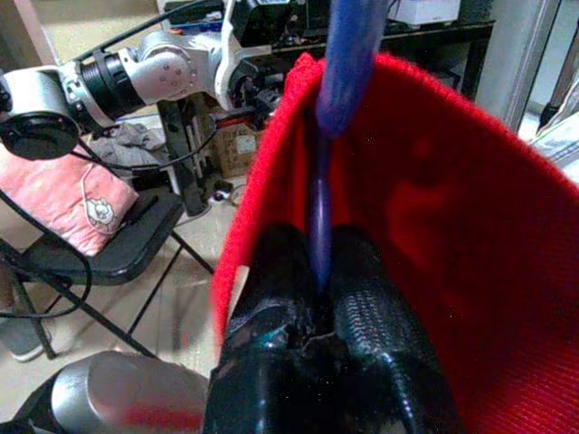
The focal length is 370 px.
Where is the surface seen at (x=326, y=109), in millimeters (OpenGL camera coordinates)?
(7, 20, -72)

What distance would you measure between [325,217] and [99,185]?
3.172ft

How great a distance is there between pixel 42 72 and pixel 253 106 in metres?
0.186

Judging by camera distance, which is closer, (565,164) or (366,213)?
(366,213)

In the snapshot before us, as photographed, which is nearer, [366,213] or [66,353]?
[366,213]

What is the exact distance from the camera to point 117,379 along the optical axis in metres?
0.333

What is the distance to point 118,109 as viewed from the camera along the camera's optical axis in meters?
0.342

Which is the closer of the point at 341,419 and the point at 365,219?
the point at 341,419

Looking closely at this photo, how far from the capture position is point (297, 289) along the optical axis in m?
0.065

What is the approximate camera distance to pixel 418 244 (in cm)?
11.2

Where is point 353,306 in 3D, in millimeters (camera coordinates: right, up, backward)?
(11, -16, -62)

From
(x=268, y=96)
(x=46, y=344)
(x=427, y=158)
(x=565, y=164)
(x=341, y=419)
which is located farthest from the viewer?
(x=46, y=344)

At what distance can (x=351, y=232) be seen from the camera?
82 millimetres

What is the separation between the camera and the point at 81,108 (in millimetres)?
330

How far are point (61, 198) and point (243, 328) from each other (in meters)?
0.970

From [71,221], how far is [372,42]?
979 mm

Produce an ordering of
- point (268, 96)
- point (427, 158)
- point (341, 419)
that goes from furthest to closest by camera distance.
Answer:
point (268, 96) → point (427, 158) → point (341, 419)

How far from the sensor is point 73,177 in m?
0.887

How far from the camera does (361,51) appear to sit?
62 mm

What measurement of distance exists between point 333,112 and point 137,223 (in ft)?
3.091

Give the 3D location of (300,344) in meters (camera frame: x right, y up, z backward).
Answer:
(0.002, -0.021, -0.058)

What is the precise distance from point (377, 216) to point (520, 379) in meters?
0.056

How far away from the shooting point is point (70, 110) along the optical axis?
12.89 inches
